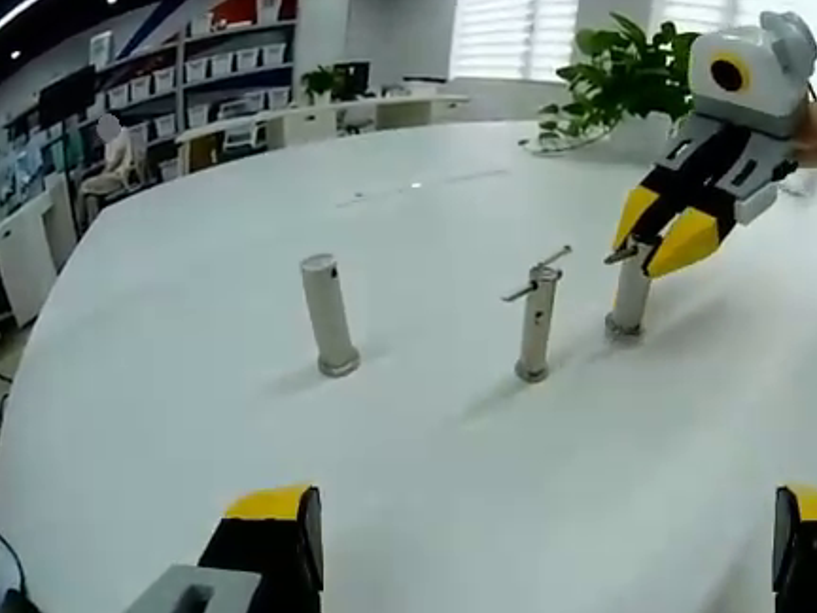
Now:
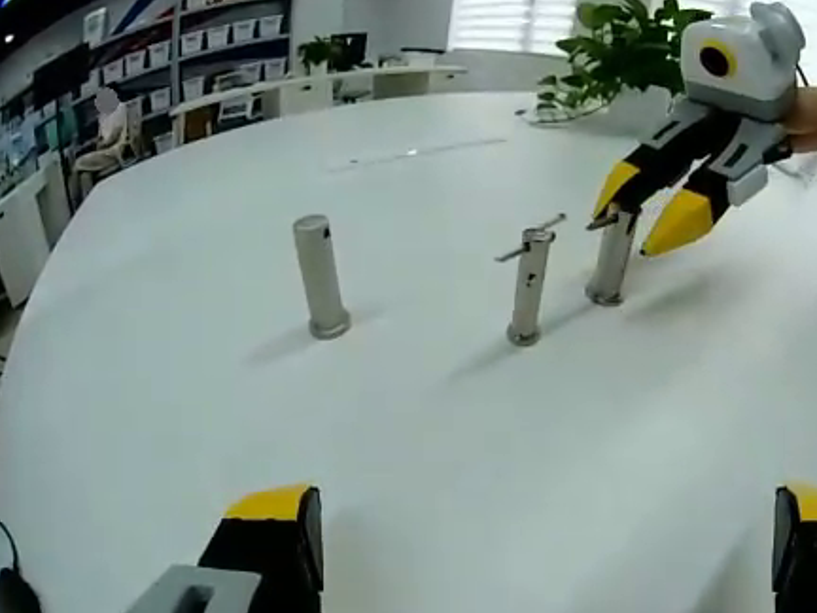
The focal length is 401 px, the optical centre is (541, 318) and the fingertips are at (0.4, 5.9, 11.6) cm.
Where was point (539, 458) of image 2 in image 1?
[552, 492]
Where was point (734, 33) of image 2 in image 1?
[748, 44]
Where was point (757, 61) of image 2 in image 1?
[770, 74]
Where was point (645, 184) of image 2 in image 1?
[664, 210]
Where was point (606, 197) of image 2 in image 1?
[625, 228]
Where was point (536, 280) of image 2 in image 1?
[543, 318]
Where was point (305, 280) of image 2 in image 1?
[312, 319]
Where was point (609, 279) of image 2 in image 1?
[629, 312]
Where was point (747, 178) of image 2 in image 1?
[756, 197]
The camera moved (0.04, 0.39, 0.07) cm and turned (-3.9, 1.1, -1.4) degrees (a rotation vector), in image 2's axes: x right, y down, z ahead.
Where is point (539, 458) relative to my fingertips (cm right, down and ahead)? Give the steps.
Same point in image 1: (552, 492)
Lens distortion: small
Corrected for the turn = (552, 492) rotated by (3.9, -1.1, 1.4) degrees = (540, 461)
Shift in y = 461 − 458 = 3 px, too small to triangulate
Depth ≈ 16.3 cm
Right of the camera ≈ -0.1 cm
Down from the camera ≈ 6.0 cm
From the fingertips = (right, down, depth) − fingertips = (-0.1, 6.0, 16.3) − (0.4, 5.9, 11.6) = (-0.5, 0.1, 4.7) cm
Is that point where the fingertips would close? no
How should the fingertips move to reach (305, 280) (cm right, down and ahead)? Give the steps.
Same point in image 1: (312, 319)
Lens distortion: too large to triangulate
Depth ≈ 18.1 cm
Right of the camera ≈ -12.2 cm
Down from the camera ≈ -2.0 cm
From the fingertips = (right, down, depth) − fingertips = (-12.2, -2.0, 18.1) − (0.4, 5.9, 11.6) = (-12.6, -7.9, 6.5) cm
Is that point where the fingertips would close? no
